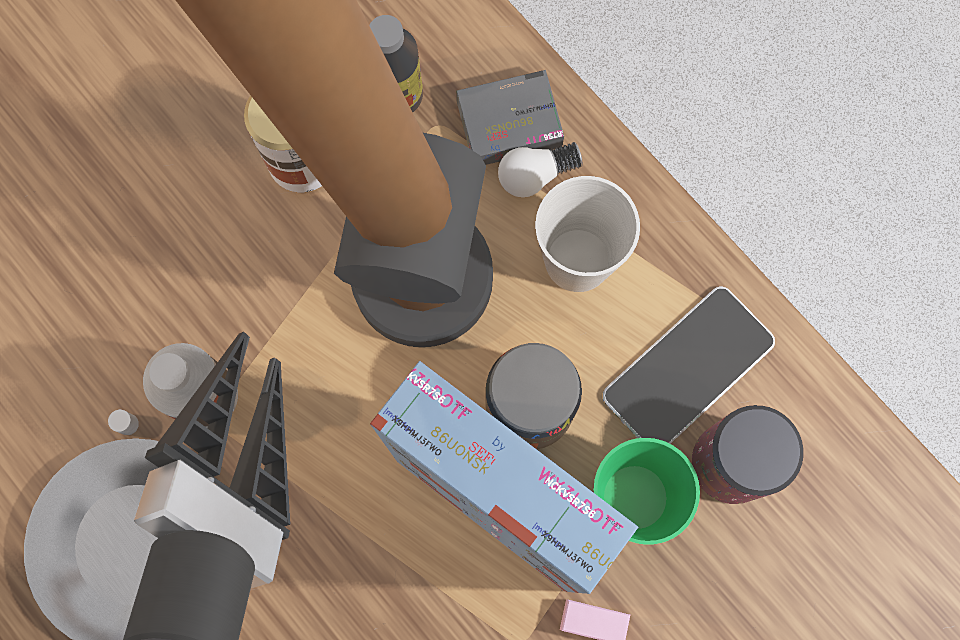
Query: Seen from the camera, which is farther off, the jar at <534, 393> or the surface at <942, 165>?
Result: It's the surface at <942, 165>.
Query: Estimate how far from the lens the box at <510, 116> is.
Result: The camera is 112.2 cm from the box at <510, 116>.
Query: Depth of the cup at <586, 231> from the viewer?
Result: The depth is 112.3 cm.
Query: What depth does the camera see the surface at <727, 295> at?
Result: The camera is 110.5 cm from the surface at <727, 295>.
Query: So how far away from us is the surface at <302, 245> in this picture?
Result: Approximately 112.6 cm.
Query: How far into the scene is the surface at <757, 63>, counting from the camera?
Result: Maybe 186.8 cm.
